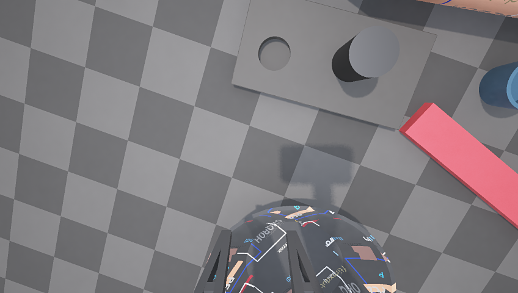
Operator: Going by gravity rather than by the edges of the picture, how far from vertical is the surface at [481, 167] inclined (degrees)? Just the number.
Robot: 90
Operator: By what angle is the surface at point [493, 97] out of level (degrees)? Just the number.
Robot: 84
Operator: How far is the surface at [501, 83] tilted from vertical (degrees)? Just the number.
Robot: 5
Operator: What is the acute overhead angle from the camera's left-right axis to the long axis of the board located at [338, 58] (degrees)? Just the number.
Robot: 15
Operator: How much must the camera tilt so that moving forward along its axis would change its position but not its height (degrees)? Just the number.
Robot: 77
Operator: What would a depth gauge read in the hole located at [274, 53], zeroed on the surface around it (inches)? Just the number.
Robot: 0.3
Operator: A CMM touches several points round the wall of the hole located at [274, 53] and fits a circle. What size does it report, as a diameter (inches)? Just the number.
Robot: 0.9
